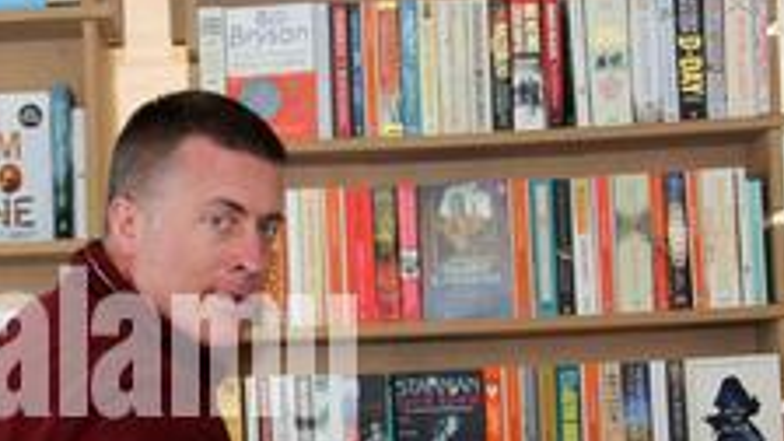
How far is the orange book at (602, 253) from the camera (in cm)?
352.0
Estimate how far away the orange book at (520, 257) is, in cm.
352.9
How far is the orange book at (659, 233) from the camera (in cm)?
351.2
